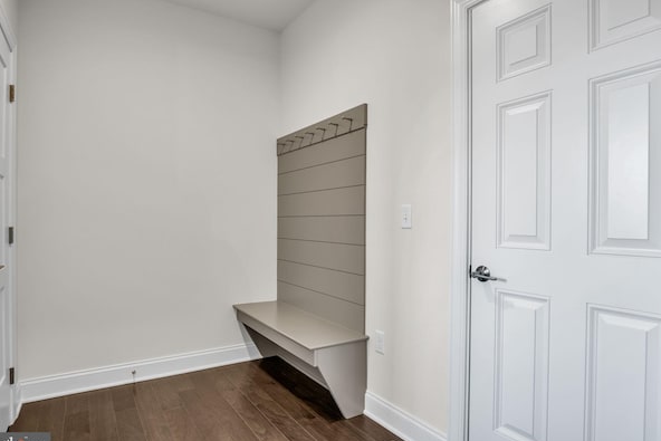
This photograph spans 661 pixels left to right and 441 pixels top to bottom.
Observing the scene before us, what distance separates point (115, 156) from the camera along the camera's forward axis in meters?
2.85

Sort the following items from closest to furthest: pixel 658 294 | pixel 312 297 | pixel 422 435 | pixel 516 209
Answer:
1. pixel 658 294
2. pixel 516 209
3. pixel 422 435
4. pixel 312 297

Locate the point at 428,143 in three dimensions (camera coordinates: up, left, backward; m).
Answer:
(0.38, -0.48, -2.03)

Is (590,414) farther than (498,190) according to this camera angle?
No

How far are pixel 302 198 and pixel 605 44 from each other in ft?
7.07

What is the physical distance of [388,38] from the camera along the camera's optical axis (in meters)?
2.30

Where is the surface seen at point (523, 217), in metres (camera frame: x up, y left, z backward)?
(0.01, -0.76, -1.61)

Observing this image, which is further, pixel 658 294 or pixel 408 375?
pixel 408 375

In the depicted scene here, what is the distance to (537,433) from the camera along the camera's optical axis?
5.14 ft

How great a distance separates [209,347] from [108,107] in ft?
6.21

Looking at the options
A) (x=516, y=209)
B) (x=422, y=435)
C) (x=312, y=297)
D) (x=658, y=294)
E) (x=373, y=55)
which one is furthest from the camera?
(x=312, y=297)

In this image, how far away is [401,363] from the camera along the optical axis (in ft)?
7.18

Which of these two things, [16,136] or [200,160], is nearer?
[16,136]

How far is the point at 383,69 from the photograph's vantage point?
234 cm

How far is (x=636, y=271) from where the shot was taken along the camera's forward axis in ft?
4.20

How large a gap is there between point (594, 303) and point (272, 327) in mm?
1840

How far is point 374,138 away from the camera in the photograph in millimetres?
2411

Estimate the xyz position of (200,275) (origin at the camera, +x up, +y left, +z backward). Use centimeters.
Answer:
(-42, 100, -316)

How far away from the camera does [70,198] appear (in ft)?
8.90

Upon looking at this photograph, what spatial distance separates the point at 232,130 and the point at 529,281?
251 cm

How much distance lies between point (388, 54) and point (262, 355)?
2.47m

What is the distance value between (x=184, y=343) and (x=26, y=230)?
129 cm

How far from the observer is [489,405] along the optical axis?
5.73ft
